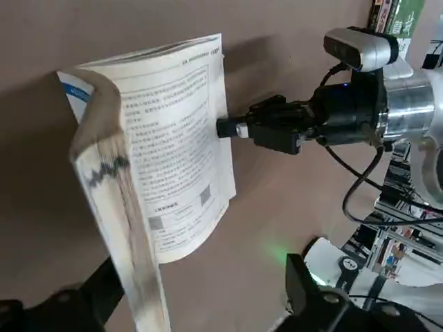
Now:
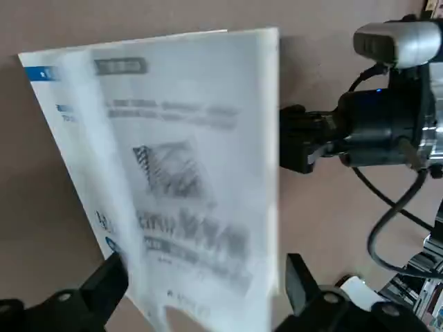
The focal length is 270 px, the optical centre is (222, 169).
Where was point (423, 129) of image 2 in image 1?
[379, 115]
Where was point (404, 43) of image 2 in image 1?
[366, 53]
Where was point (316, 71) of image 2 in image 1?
[291, 63]
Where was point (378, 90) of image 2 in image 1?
[345, 85]
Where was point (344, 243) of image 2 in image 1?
[313, 210]
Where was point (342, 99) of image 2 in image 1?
[318, 92]
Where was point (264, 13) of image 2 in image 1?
[250, 16]
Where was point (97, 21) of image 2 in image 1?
[120, 33]
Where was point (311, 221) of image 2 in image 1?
[287, 192]
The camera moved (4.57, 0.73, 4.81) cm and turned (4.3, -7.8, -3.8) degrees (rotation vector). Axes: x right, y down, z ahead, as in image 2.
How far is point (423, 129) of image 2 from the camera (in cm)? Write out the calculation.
In image 1: (379, 115)
Lens distortion: small
Without the rotation = (379, 115) rotated by (-4.3, 7.8, 3.8) degrees = (434, 144)
Shift in y = 144 − 129 = 15 px
Pixels from centre = 144 − 169 = -25 px
Depth = (focal length × move down − pixels from centre × move ahead) ÷ shift = (270 × 0.73 − (-25) × 4.81) ÷ 15 = (197.1 − (-120.25)) ÷ 15 = 317.35 ÷ 15 = 21.2 cm
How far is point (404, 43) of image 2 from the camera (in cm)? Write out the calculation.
In image 1: (366, 53)
Lens distortion: small
Without the rotation = (366, 53) rotated by (-4.3, 7.8, 3.8) degrees = (419, 79)
Shift in y = 79 − 43 = 36 px
Pixels from centre = 79 − 169 = -90 px
Depth = (focal length × move down − pixels from centre × move ahead) ÷ shift = (270 × 0.73 − (-90) × 4.81) ÷ 36 = (197.1 − (-432.9)) ÷ 36 = 630 ÷ 36 = 17.5 cm
